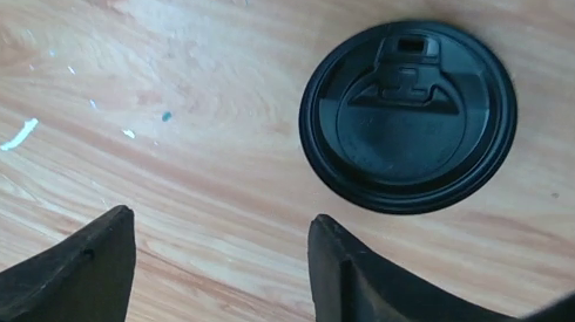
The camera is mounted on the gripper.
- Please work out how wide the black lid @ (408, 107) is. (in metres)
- 0.095 metres.
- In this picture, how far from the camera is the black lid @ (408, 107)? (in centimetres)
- 23.1 centimetres.
